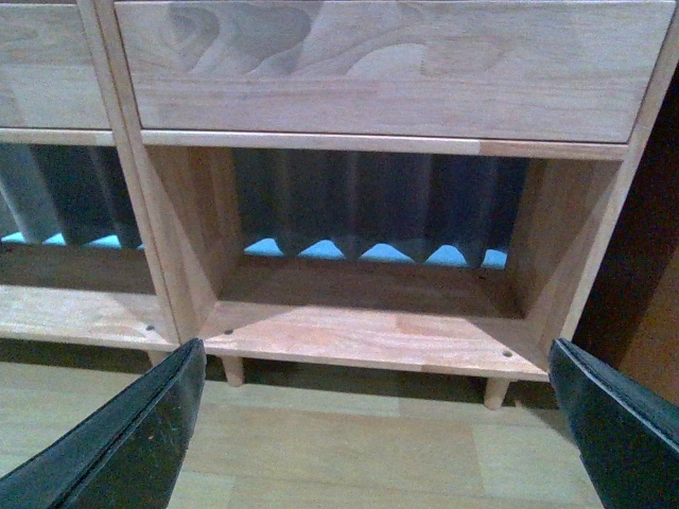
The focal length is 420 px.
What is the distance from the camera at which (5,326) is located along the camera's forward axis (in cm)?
72.6

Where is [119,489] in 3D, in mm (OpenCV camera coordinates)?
(-36, 38, 69)

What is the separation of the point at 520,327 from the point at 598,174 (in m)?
0.321

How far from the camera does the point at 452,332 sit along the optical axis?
2.334ft

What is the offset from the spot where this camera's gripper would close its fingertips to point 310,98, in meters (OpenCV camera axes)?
(-0.038, -0.192, 0.341)

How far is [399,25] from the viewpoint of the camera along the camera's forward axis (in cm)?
40.2

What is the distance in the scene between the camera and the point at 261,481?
61.6 cm

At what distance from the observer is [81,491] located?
60 mm

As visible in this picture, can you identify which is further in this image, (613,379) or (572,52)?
(572,52)

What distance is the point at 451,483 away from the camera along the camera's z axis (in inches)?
24.16

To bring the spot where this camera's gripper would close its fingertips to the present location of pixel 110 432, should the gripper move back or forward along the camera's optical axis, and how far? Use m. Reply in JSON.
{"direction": "back", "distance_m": 0.032}

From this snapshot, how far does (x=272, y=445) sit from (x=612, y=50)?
671 mm

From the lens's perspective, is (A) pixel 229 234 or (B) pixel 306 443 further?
(A) pixel 229 234

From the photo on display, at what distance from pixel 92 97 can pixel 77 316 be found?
435 millimetres

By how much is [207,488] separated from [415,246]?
1.845ft

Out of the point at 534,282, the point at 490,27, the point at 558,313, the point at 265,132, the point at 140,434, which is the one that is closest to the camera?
the point at 140,434

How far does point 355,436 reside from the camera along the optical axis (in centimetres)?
67.8

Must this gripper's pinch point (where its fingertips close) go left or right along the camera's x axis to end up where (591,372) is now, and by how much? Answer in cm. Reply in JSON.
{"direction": "right", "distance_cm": 4.4}

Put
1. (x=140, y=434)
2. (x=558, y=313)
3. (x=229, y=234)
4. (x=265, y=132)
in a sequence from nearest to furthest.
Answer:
(x=140, y=434), (x=265, y=132), (x=558, y=313), (x=229, y=234)

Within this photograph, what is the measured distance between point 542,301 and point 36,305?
87.8 centimetres

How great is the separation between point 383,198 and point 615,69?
0.472 m

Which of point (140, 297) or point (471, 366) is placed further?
point (140, 297)

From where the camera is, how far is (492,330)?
71.0cm

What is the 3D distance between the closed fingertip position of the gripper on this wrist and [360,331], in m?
0.626

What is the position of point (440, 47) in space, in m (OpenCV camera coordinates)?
(0.099, -0.207, 0.408)

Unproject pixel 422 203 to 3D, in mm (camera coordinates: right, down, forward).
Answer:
(163, -111, 829)

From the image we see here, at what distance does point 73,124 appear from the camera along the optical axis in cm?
48.4
